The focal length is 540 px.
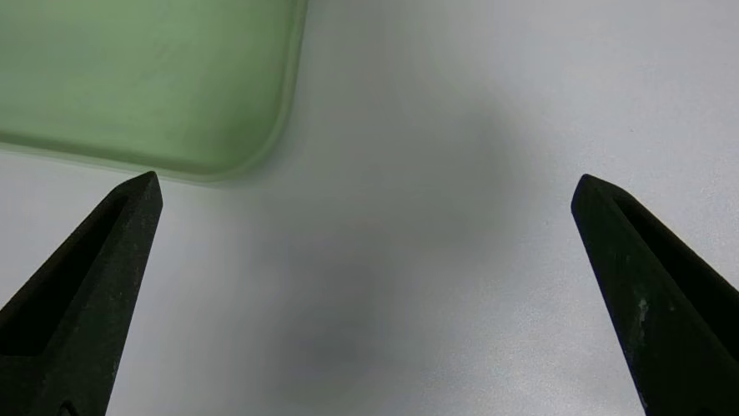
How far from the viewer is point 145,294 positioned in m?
0.23

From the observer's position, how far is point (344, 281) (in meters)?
0.22

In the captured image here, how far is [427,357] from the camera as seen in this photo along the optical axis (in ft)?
0.70

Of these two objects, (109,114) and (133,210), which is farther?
(109,114)

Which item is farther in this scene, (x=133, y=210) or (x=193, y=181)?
(x=193, y=181)

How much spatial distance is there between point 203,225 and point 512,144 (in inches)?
5.09

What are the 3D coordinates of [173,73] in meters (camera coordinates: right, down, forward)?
(-0.084, -0.057, 0.225)

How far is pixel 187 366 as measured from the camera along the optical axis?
23.0 cm

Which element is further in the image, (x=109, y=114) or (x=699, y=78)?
(x=109, y=114)

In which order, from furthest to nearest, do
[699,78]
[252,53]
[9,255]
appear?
[9,255]
[252,53]
[699,78]

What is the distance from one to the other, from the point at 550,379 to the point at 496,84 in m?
0.11

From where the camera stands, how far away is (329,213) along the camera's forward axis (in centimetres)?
21.8

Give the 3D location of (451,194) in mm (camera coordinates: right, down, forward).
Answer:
(31, -5, 211)

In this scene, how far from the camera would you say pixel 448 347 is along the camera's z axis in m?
0.21

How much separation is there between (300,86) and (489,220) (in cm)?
9.1

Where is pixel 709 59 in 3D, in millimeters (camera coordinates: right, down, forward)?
(115, -50, 196)

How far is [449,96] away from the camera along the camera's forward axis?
0.21m

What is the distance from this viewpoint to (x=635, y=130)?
0.20m

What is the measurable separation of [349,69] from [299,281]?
8.7 centimetres

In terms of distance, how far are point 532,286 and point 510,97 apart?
0.07 meters

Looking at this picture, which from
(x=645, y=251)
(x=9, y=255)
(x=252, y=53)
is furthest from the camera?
(x=9, y=255)

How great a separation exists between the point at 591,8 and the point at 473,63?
4.4 cm

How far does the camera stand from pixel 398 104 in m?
0.21
